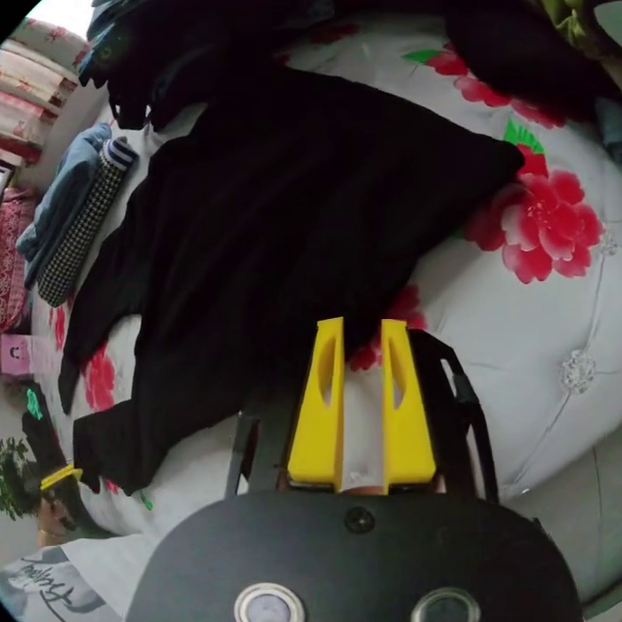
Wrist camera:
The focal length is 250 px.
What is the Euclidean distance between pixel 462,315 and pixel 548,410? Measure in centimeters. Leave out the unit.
11.0
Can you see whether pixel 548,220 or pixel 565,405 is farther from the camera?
pixel 548,220
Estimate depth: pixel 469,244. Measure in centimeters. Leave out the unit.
17.6
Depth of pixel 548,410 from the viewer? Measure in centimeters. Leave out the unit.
13.0
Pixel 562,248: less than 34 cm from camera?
yes
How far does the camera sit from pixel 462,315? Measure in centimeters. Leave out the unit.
17.2
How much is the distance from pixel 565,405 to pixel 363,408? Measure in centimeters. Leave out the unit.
17.6
